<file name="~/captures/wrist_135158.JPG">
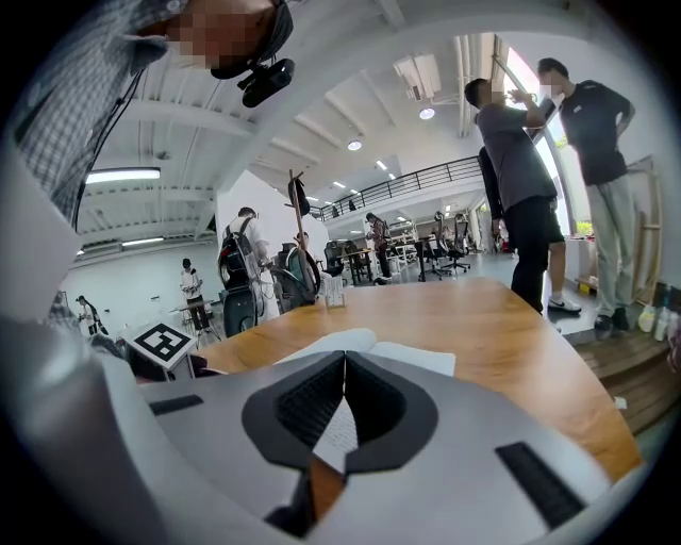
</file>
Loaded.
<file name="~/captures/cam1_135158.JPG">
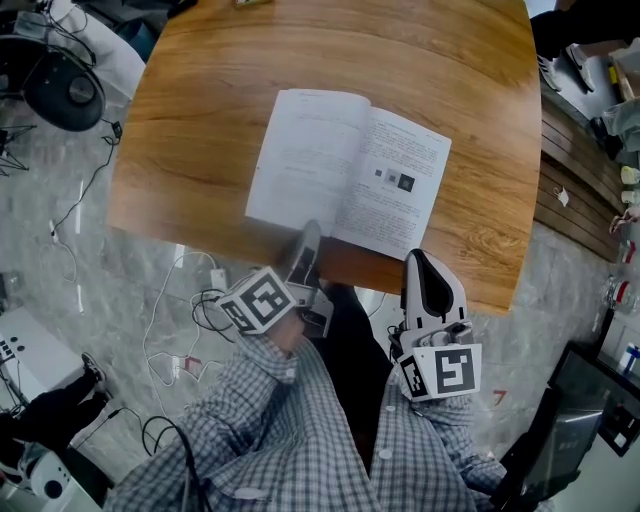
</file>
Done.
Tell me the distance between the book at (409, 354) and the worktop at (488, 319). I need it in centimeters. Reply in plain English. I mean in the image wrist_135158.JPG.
Looks like 26.0 cm.
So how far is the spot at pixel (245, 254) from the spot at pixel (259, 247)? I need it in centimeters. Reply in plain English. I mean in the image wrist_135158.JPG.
roughly 11.7 cm
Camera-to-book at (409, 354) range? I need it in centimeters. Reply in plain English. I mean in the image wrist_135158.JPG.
Around 28.3 cm.
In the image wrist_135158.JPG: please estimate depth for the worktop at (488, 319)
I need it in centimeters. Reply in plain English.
I'd estimate 32.9 cm.
